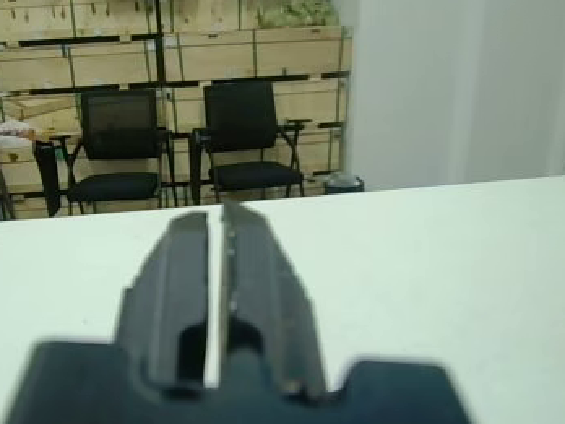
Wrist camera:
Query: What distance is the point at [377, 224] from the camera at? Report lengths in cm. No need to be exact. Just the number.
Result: 61
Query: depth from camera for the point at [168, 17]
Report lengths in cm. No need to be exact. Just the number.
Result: 291
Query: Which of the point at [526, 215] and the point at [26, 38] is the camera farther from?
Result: point at [26, 38]
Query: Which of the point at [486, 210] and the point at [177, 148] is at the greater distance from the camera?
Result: point at [177, 148]
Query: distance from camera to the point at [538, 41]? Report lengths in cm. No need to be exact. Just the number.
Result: 283
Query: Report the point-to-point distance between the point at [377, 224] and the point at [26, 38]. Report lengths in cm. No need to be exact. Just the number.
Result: 289
